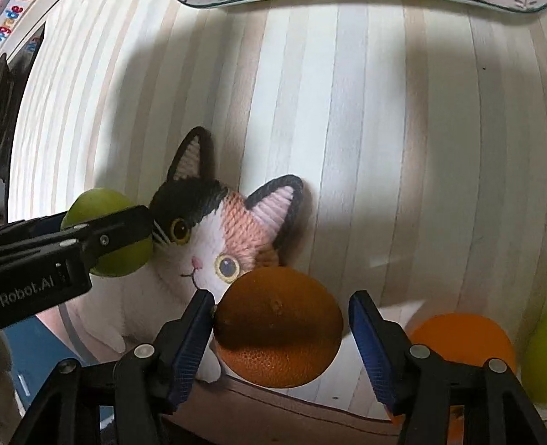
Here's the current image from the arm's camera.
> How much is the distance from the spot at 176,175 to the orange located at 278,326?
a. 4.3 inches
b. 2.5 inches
a
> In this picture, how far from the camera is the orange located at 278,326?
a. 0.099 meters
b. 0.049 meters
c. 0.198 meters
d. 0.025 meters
a
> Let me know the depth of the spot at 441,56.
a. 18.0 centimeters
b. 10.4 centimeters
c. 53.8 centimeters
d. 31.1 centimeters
b
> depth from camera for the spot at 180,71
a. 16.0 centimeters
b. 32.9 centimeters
a
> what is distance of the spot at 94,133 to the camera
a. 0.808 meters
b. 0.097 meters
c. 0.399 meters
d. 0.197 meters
d
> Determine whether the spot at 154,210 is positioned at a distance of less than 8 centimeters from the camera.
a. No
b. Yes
a
